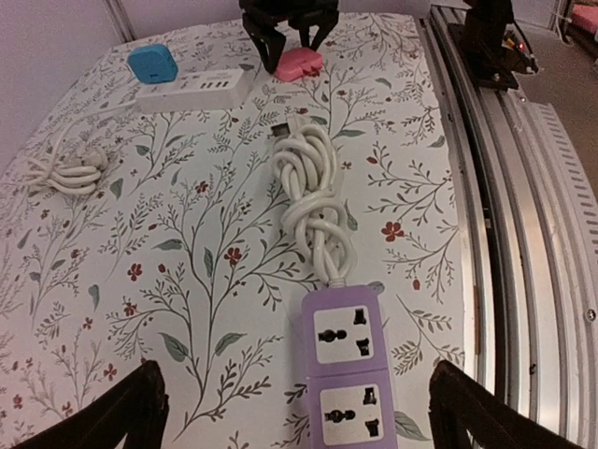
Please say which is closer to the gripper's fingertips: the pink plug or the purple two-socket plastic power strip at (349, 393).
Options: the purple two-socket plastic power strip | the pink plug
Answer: the purple two-socket plastic power strip
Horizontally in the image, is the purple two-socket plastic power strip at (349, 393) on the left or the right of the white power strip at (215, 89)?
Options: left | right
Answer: right
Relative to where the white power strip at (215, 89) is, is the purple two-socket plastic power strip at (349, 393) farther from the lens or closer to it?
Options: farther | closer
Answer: closer
